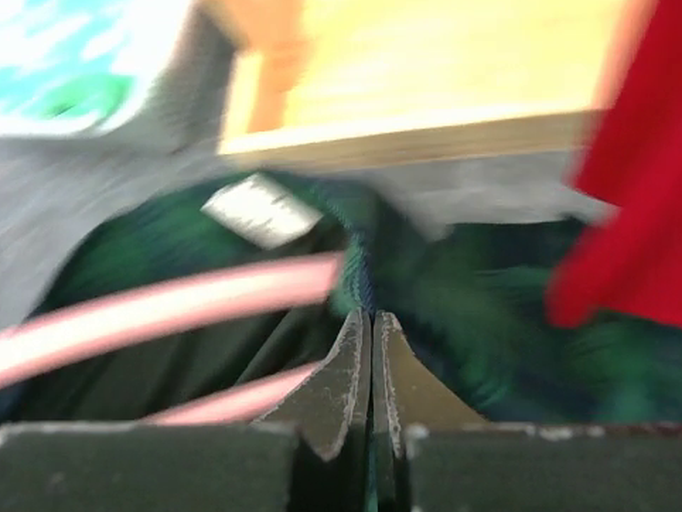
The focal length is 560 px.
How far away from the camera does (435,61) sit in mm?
487

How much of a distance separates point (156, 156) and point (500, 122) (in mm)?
369

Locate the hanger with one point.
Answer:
[143, 314]

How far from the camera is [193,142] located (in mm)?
579

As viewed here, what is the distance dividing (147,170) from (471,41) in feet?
1.154

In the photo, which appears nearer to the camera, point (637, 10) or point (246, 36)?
point (637, 10)

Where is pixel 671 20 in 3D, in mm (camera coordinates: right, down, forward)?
(105, -75, 165)

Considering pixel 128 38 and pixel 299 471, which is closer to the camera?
pixel 299 471

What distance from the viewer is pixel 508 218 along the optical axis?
41.4 cm

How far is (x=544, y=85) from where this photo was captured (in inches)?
17.17

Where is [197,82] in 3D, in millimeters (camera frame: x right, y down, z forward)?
(-142, -172, 556)

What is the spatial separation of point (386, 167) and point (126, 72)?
244mm

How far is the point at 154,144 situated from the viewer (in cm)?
57.3

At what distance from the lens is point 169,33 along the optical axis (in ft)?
1.603

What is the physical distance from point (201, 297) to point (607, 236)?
0.157 m

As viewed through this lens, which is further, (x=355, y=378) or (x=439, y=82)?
(x=439, y=82)

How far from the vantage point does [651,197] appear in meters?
0.161

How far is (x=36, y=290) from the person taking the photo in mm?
595
